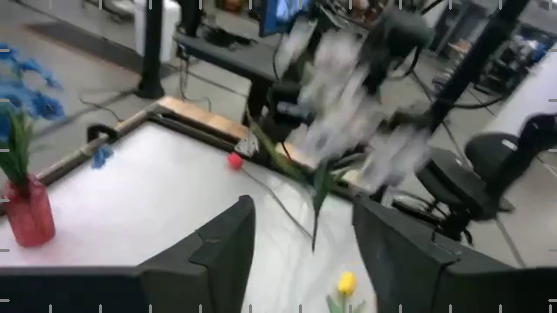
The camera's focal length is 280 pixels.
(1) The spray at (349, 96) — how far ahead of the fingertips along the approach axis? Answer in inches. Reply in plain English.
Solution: Still 8.9 inches.
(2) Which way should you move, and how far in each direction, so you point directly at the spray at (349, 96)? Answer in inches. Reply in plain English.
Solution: Adjust 2.6 inches to the right and 0.6 inches up.
